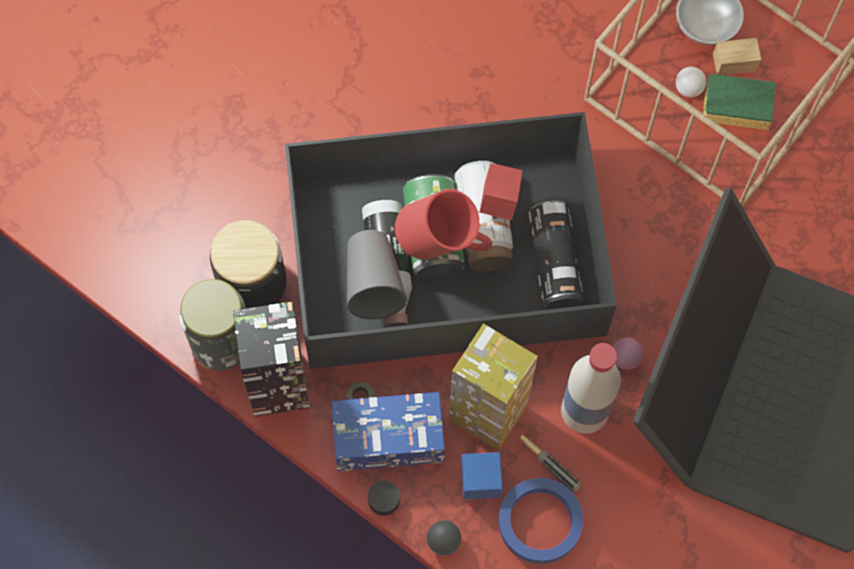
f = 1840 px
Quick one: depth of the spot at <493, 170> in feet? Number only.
8
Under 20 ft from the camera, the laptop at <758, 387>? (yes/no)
Yes
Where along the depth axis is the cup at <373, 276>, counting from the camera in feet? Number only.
7
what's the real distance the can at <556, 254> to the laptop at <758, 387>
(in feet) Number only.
1
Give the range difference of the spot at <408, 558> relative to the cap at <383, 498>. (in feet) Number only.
2
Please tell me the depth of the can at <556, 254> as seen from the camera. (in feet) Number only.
8
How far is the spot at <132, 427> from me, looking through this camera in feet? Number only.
10
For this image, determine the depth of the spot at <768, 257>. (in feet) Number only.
8
